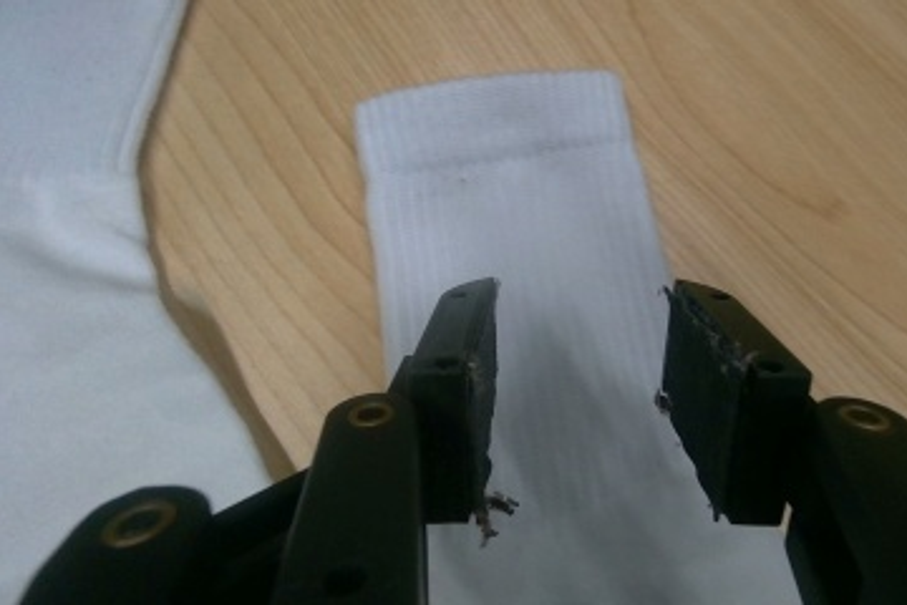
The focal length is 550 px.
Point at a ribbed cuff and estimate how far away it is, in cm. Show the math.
Pixel: (459, 122)
Opposite edges: (359, 136), (623, 100)
Size in pixels = √((623 − 359)² + (136 − 100)²) = 266 px
True size ≈ 7.2 cm
Distance = focal length × true size ÷ size in pixels = 550 × 7.2 ÷ 266 = 14.9 cm
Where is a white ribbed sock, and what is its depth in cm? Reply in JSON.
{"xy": [505, 180], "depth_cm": 14.2}
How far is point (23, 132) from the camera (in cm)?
13.4
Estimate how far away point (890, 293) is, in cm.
14.1
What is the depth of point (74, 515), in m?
0.109
